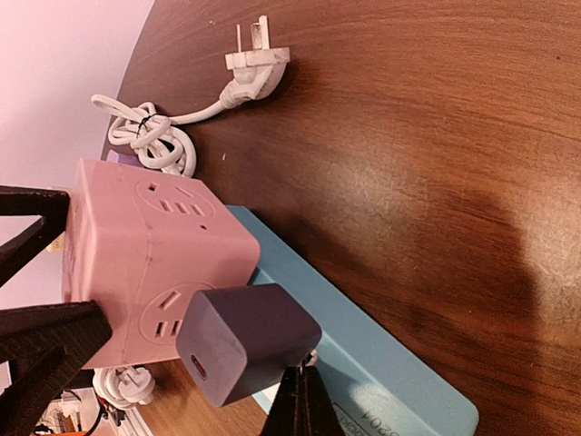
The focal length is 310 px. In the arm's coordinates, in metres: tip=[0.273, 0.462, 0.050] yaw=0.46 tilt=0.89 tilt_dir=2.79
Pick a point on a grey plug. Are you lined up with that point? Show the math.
Grey plug: pixel (245, 350)
Where the gripper would land if it went straight down: (299, 381)
Error right in the image ~ 0.007 m (measured in the arm's xy plane; from this camera angle, the point appears left of the landing spot)
Error up in the image ~ 0.018 m
Image right, in the arm's axes = (cos(yaw), sin(yaw)) = (cos(0.46), sin(0.46)) = (0.896, 0.444)
Image up, in the arm's axes = (-sin(yaw), cos(yaw)) = (-0.444, 0.896)
Move = error right * image right + error up * image up = 0.007 * (0.896, 0.444) + 0.018 * (-0.444, 0.896) = (-0.002, 0.019) m
Target = tip + move = (0.273, 0.462) + (-0.002, 0.019) = (0.271, 0.481) m
Length of the move = sqrt((-0.002)**2 + 0.019**2) = 0.019 m
Lined up (within 0.02 m)? 0.019 < 0.02, so yes
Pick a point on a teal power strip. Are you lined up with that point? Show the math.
Teal power strip: pixel (362, 362)
Where the gripper would land if it went straight down: (299, 381)
Error right in the image ~ 0.018 m
Error up in the image ~ 0.008 m
Image right, in the arm's axes = (cos(yaw), sin(yaw)) = (cos(0.46), sin(0.46)) = (0.896, 0.444)
Image up, in the arm's axes = (-sin(yaw), cos(yaw)) = (-0.444, 0.896)
Move = error right * image right + error up * image up = 0.018 * (0.896, 0.444) + 0.008 * (-0.444, 0.896) = (0.013, 0.015) m
Target = tip + move = (0.273, 0.462) + (0.013, 0.015) = (0.286, 0.477) m
Length of the move = sqrt(0.013**2 + 0.015**2) = 0.01985 m
Lined up (within 0.02 m)? 0.01985 < 0.02, so yes
